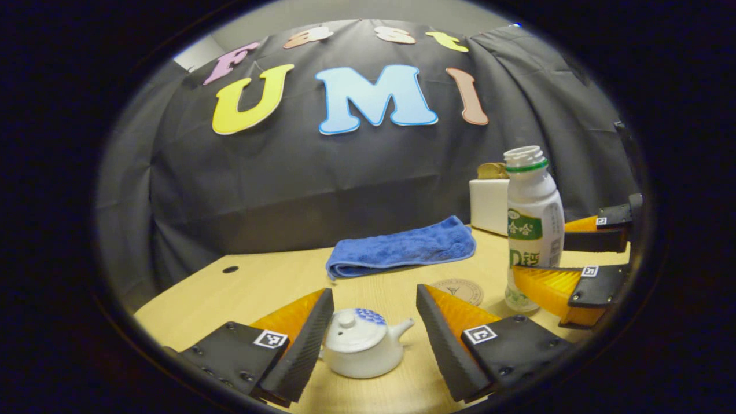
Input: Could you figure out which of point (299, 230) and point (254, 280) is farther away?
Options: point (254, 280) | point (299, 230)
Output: point (299, 230)
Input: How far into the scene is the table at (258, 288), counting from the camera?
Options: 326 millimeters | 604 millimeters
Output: 326 millimeters
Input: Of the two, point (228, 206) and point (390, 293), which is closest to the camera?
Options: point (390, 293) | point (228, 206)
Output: point (390, 293)
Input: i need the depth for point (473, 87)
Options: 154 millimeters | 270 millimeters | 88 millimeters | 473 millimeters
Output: 473 millimeters
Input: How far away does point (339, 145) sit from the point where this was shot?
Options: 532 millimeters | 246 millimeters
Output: 532 millimeters
